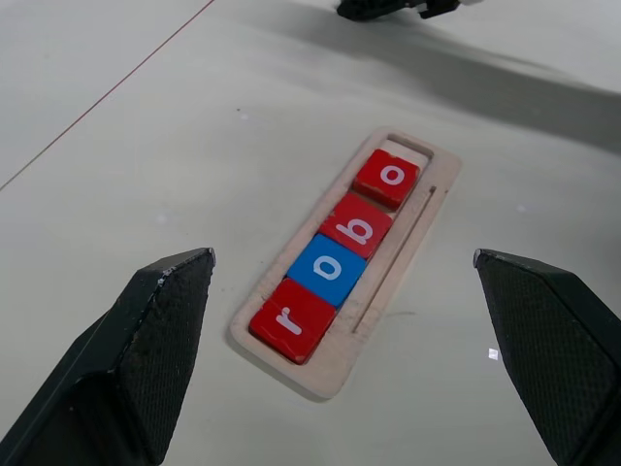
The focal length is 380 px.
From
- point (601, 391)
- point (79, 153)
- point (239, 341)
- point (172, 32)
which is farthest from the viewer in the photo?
point (172, 32)

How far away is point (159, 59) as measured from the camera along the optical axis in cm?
27.4

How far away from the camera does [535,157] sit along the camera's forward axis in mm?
242

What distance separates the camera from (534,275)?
0.077 m

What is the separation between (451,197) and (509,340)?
0.494ft

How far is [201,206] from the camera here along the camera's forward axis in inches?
8.35

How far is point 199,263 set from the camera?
92 millimetres

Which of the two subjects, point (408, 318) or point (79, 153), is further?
point (79, 153)

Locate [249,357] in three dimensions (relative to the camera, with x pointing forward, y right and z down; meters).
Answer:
(0.173, -0.028, 0.056)

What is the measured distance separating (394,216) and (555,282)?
144mm

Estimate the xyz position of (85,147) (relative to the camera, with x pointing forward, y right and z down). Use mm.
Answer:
(231, -137, -53)

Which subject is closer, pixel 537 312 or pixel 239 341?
pixel 537 312

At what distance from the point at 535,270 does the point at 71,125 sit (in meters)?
0.266

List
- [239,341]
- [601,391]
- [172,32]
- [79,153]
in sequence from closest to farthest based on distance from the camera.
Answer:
1. [601,391]
2. [239,341]
3. [79,153]
4. [172,32]

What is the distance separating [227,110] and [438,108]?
14.2cm

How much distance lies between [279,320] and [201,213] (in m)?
0.076

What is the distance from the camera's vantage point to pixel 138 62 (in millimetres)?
271

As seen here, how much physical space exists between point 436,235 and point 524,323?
0.135 metres

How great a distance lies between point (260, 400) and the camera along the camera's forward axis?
0.163m

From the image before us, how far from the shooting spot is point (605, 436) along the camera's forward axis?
0.201ft

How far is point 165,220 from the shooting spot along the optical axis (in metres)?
0.206

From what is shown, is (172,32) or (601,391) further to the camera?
(172,32)

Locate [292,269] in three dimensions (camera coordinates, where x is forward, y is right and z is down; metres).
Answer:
(0.191, -0.009, 0.018)
